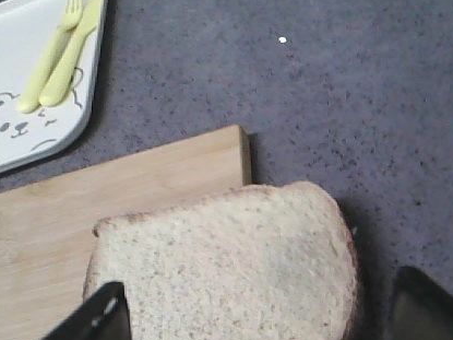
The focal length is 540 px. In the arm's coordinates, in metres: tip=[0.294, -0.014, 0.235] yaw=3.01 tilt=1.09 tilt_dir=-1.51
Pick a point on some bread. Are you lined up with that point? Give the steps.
Bread: at (239, 278)
Spot straight below the gripper: below the image
Offset right in the image ~ -0.049 m
Offset up in the image ~ 0.069 m
Image right, in the arm's axes = (cos(yaw), sin(yaw)) = (cos(3.01), sin(3.01)) = (-0.991, 0.131)
Image up, in the arm's axes = (-sin(yaw), cos(yaw)) = (-0.131, -0.991)
Move = offset right * image right + offset up * image up = -0.049 * (-0.991, 0.131) + 0.069 * (-0.131, -0.991) = (0.040, -0.075) m
Goal = tip + move = (0.294, -0.014) + (0.040, -0.075) = (0.334, -0.089) m
Length of the move = sqrt(0.040**2 + (-0.075)**2) = 0.085 m
Lined up (within 0.02 m)? 0.085 >= 0.02, so no
